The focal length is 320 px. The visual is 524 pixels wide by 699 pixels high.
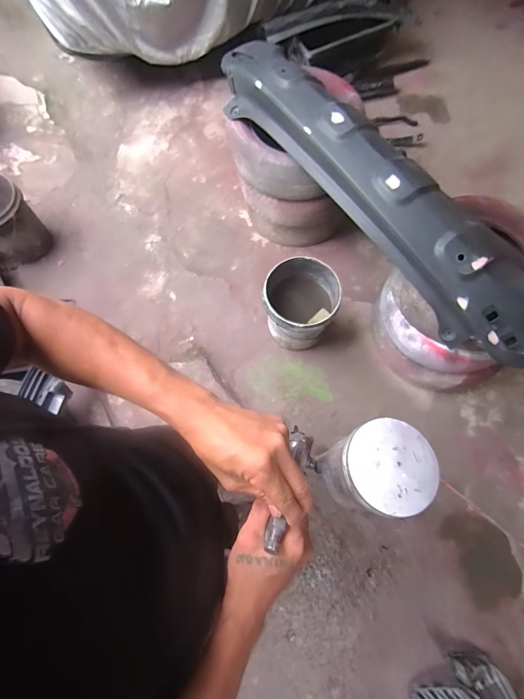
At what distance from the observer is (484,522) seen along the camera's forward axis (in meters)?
1.251

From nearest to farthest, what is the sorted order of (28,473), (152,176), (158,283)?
(28,473) → (158,283) → (152,176)

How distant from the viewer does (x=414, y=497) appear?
0.247 meters

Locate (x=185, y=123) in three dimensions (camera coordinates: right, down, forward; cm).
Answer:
(-44.0, -130.6, 195.8)

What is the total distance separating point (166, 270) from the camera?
1698 mm

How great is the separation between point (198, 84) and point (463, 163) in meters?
1.658

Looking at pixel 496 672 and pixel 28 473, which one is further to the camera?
pixel 496 672

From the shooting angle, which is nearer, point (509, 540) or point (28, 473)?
point (28, 473)

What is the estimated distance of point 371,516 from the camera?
49.21 inches

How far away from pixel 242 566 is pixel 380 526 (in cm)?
116.0

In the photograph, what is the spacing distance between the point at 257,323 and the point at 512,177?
1695 millimetres

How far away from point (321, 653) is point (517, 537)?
89.7 cm

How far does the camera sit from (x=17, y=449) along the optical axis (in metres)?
0.219

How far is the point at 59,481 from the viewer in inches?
8.83

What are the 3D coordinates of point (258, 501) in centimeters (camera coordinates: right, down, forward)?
(-0.4, 17.6, 35.8)

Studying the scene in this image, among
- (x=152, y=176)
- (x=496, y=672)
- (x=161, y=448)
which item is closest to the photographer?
(x=161, y=448)

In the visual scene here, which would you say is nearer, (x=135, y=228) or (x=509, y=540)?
(x=509, y=540)

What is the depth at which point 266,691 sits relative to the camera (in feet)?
3.391

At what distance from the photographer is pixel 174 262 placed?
171.0 cm

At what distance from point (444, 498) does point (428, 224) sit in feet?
3.752

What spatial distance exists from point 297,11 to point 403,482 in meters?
2.377

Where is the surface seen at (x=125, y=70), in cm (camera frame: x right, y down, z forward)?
(-80.1, -162.8, 200.7)

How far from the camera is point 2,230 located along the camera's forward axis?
4.890 feet
